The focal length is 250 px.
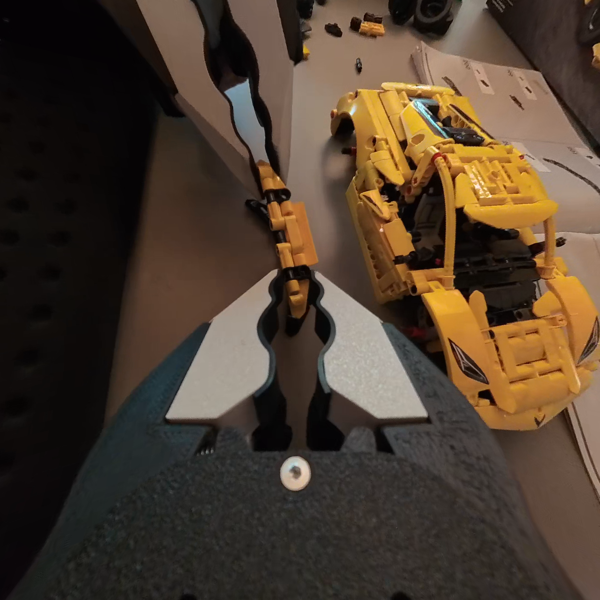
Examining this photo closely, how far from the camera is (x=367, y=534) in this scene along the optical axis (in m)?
0.042

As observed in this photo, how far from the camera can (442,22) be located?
32.3 centimetres

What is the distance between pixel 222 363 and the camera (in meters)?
0.078

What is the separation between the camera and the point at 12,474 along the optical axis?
0.104 metres

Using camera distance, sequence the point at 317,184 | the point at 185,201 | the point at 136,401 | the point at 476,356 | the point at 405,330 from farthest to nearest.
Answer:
the point at 317,184
the point at 185,201
the point at 405,330
the point at 476,356
the point at 136,401

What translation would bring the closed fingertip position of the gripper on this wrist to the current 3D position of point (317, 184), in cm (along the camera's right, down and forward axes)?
(1.5, -8.3, 6.2)

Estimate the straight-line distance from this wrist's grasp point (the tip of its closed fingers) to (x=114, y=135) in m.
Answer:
0.160

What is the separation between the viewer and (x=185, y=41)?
0.400ft

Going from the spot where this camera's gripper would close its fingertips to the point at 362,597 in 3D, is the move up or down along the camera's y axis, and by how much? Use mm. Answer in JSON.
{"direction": "down", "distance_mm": 58}

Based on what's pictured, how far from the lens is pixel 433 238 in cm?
19.1

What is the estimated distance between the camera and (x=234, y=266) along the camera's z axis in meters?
0.176

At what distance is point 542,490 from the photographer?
16.1 centimetres

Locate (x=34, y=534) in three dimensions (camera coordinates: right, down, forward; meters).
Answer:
(-0.107, 0.094, 0.101)

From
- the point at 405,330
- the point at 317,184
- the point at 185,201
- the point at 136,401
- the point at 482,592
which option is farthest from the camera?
the point at 317,184

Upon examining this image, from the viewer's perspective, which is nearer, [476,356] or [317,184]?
[476,356]

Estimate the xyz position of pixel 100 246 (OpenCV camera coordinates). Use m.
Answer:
(-0.116, -0.031, 0.147)

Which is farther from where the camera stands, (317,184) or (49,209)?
(317,184)

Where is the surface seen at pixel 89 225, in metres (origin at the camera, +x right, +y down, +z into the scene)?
(-0.123, -0.044, 0.147)

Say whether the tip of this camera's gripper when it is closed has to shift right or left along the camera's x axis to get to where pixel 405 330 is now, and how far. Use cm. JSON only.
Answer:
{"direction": "right", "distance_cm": 7.0}

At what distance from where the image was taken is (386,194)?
20.8cm

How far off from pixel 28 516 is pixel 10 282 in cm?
10.7

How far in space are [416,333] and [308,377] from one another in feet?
0.247

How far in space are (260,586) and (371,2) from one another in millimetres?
542

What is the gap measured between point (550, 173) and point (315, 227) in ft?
0.834

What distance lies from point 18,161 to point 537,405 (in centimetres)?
33.5

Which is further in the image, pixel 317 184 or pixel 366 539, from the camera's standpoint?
pixel 317 184

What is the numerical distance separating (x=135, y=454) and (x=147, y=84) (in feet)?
0.875
